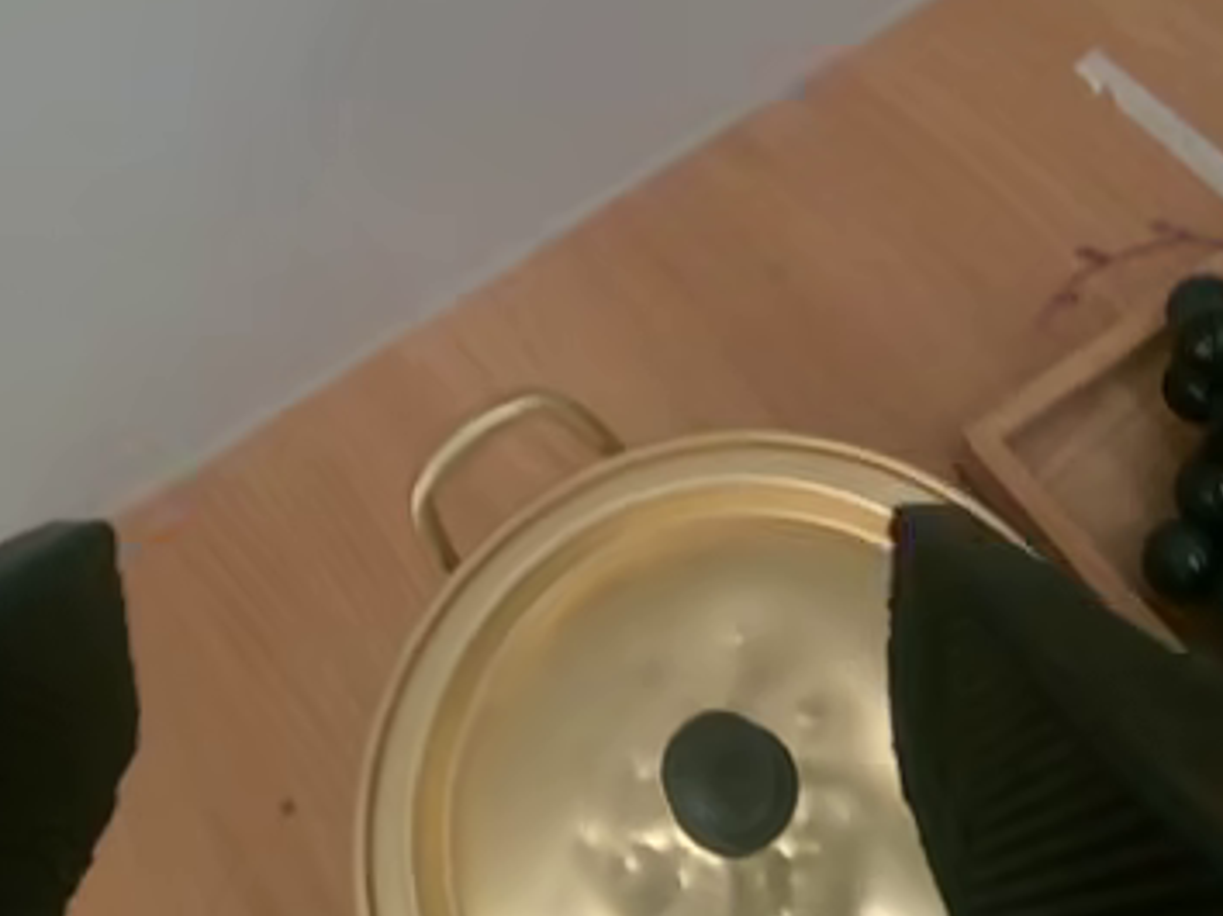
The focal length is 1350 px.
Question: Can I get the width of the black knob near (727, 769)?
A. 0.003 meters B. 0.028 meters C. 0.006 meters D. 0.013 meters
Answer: B

